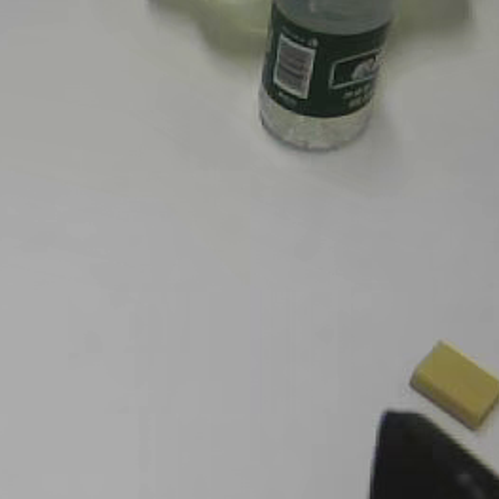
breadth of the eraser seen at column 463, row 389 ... 1 inch
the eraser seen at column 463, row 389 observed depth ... 15 inches
